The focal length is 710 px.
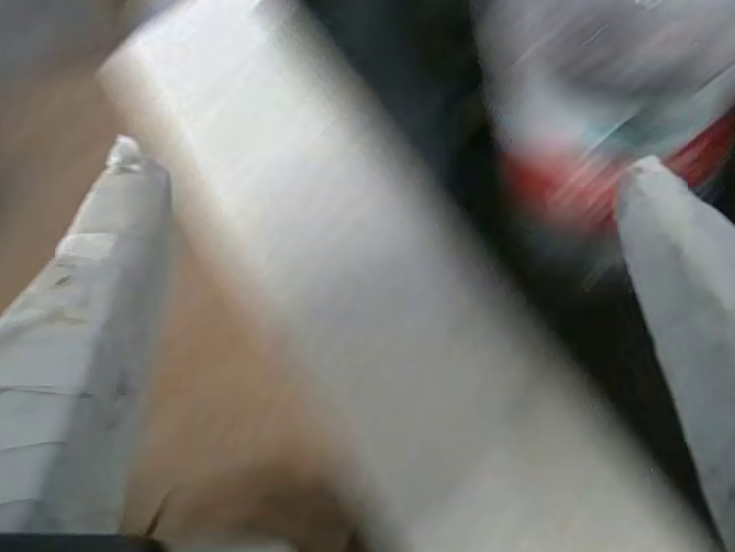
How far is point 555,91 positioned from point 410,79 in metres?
0.139

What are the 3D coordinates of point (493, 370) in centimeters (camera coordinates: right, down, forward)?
(5.0, 3.7, 28.5)

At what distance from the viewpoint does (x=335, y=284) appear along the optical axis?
30.8 centimetres

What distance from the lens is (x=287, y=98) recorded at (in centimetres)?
34.2

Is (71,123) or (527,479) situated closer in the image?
(527,479)

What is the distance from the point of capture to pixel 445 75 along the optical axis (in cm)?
33.1

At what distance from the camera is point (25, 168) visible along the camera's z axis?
1.470 m

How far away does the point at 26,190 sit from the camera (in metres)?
1.442

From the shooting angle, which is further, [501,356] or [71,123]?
[71,123]

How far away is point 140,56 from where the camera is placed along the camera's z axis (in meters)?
0.379

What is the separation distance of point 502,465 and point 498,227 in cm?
9.7

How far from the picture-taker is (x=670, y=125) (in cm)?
21.2

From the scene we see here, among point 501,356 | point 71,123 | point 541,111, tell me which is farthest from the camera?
point 71,123

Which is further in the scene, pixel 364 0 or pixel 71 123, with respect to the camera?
pixel 71 123

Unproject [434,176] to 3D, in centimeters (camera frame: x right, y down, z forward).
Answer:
(3.0, -4.5, 31.7)

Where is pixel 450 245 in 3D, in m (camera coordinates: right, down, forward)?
(0.035, -0.013, 0.305)

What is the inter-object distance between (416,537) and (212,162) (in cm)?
19.2

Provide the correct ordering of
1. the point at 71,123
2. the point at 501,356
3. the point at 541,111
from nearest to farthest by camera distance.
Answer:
the point at 541,111, the point at 501,356, the point at 71,123

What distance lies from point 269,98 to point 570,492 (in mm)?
221

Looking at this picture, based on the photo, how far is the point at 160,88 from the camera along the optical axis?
14.40 inches

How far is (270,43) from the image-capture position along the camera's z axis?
0.357 meters

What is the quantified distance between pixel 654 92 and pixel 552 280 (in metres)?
0.103

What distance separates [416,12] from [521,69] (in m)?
0.157
